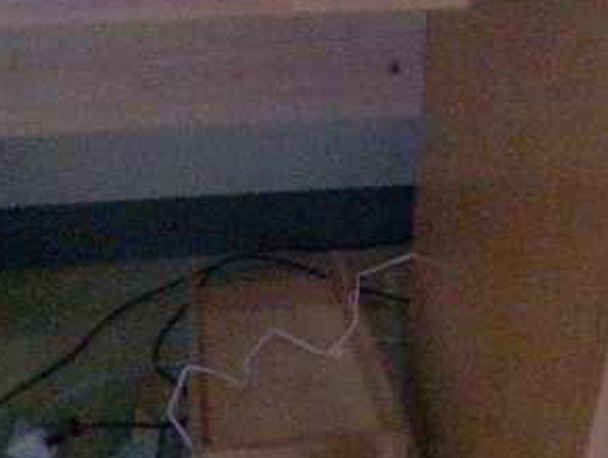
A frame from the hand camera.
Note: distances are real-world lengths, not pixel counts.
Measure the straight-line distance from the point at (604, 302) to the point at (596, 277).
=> roughly 1.6 cm
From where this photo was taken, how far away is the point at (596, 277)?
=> roughly 47.2 cm
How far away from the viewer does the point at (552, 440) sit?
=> roughly 55.0 cm
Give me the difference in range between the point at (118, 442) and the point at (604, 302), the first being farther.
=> roughly 63.2 cm
